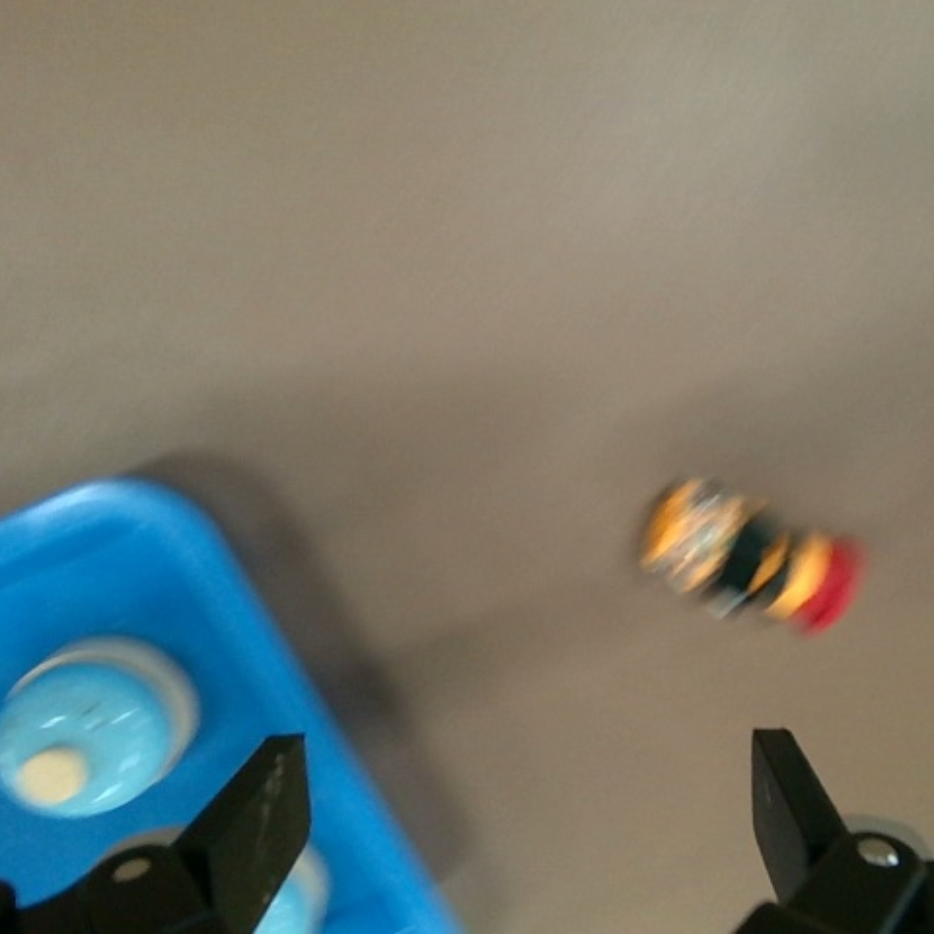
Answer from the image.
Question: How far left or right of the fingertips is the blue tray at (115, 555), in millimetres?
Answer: Roughly 166mm left.

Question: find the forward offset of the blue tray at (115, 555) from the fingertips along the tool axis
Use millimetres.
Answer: Around 126mm forward.

